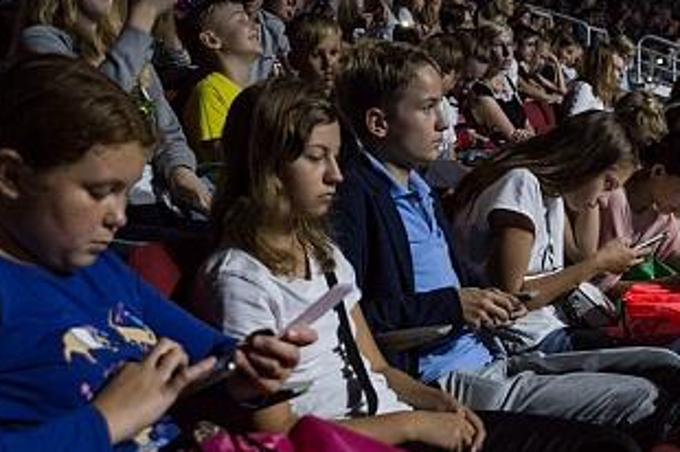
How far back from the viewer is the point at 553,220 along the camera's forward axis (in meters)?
3.50

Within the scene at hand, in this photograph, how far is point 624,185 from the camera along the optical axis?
13.5ft

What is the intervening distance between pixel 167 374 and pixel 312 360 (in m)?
0.75

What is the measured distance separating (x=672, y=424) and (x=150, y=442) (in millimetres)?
1440

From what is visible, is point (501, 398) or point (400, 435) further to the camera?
point (501, 398)

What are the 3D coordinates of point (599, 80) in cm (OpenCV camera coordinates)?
(168, -95, 709)

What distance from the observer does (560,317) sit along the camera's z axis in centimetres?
362

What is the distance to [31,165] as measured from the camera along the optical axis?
1.67 m

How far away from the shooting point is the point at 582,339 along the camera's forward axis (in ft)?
11.4

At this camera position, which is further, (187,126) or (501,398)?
(187,126)

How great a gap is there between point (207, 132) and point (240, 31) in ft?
1.23

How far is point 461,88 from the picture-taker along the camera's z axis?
271 inches

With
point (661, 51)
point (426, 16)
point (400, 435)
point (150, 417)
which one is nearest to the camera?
point (150, 417)

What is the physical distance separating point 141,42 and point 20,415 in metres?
1.99

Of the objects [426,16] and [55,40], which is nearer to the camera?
[55,40]

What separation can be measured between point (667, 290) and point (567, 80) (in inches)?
252

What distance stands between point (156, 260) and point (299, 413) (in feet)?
1.68

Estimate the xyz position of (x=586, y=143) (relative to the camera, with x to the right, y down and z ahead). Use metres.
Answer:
(0.75, -0.25, 3.34)

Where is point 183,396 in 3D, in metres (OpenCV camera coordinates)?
(-0.23, 0.26, 1.72)

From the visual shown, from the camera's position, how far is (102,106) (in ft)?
5.46

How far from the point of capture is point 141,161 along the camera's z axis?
67.4 inches

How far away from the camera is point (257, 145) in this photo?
238cm

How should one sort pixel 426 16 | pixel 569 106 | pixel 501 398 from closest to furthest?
pixel 501 398
pixel 569 106
pixel 426 16
